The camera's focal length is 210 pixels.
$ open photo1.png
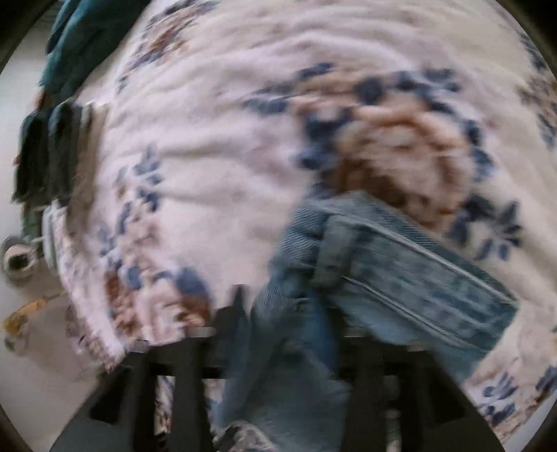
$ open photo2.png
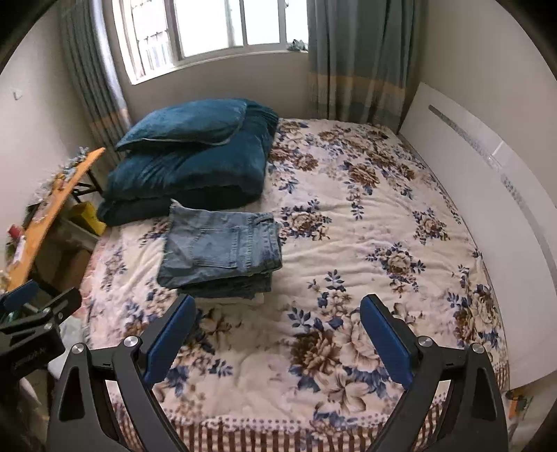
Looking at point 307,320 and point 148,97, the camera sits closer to point 307,320.
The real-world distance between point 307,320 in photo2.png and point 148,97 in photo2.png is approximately 79 inches.
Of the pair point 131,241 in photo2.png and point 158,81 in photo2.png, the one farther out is point 158,81 in photo2.png.
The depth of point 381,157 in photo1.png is 5 inches.
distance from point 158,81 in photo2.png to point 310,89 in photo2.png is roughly 49 inches
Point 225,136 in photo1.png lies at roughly 6 inches from the camera.
